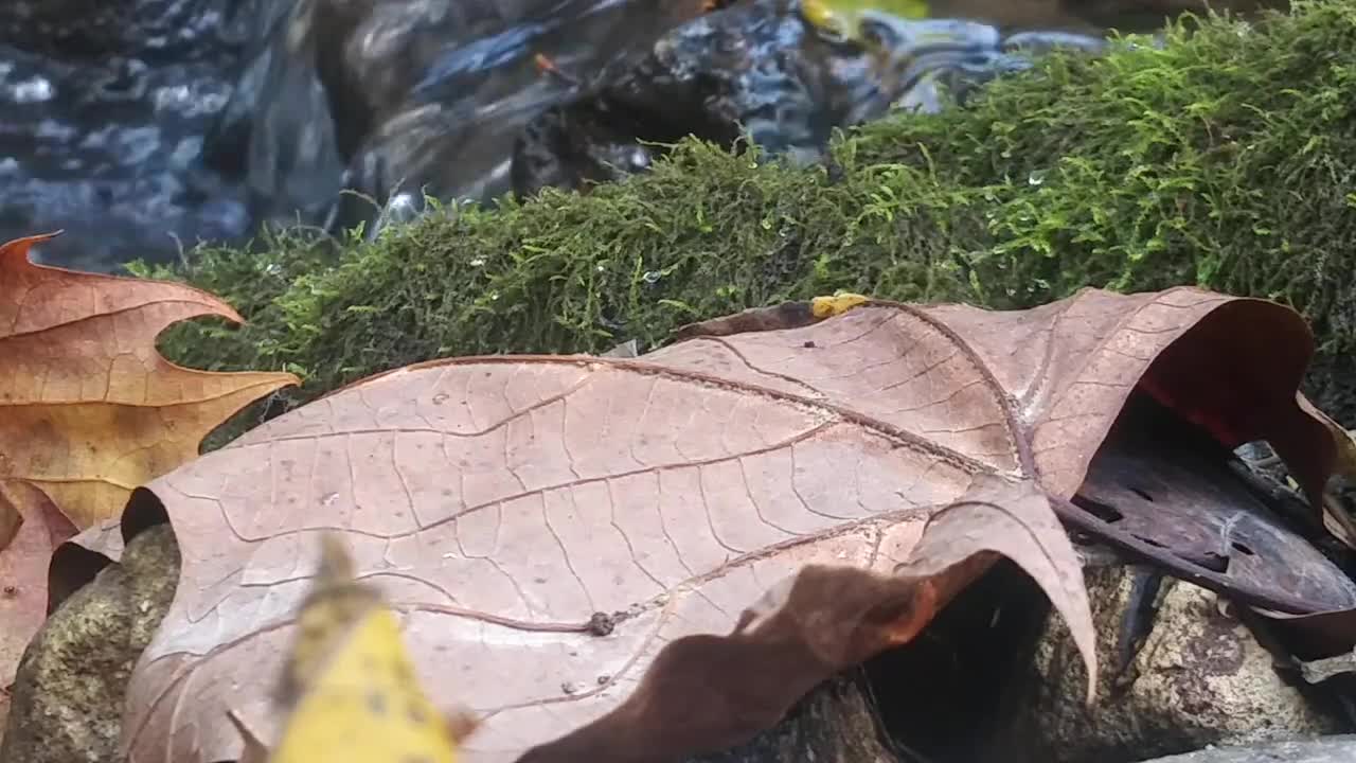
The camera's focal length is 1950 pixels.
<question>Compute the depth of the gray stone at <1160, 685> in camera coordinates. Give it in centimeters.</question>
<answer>33.8 cm</answer>
